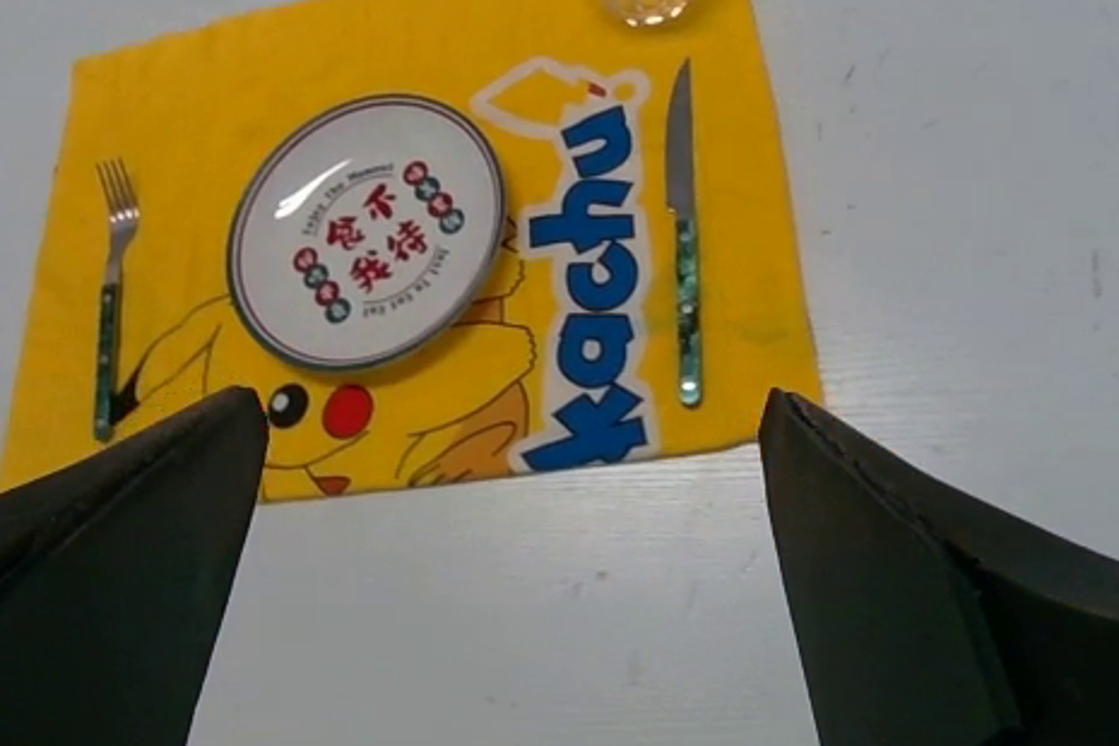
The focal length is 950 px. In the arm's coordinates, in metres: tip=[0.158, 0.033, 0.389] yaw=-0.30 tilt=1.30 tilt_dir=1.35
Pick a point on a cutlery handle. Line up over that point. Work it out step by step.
Cutlery handle: at (689, 345)
Going straight down, the gripper lands at: (747, 620)
Offset right in the image ≈ -0.022 m
Offset up in the image ≈ 0.151 m
Image right, in the arm's axes = (cos(yaw), sin(yaw)) = (cos(-0.30), sin(-0.30)) = (0.955, -0.296)
Image up, in the arm's axes = (-sin(yaw), cos(yaw)) = (0.296, 0.955)
Move = offset right * image right + offset up * image up = -0.022 * (0.955, -0.296) + 0.151 * (0.296, 0.955) = (0.024, 0.151) m
Goal = tip + move = (0.158, 0.033) + (0.024, 0.151) = (0.182, 0.184) m
Length of the move = sqrt(0.024^2 + 0.151^2) = 0.153 m
Lined up already (within 0.02 m)? 0.153 >= 0.02, so no
